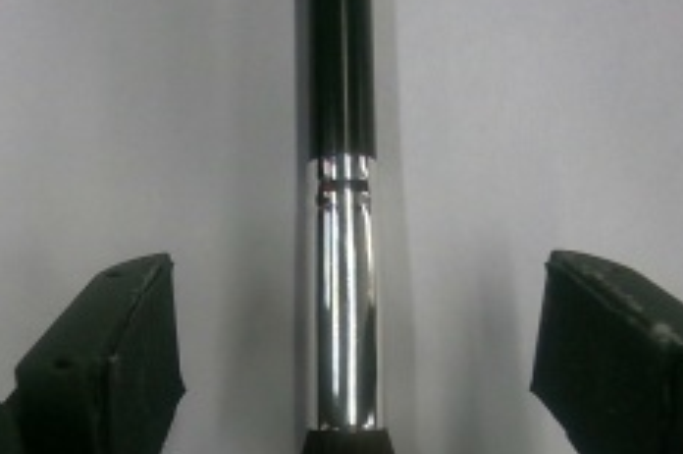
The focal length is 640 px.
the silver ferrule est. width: 1 centimetre
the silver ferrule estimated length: 5 centimetres
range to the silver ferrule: 11 centimetres
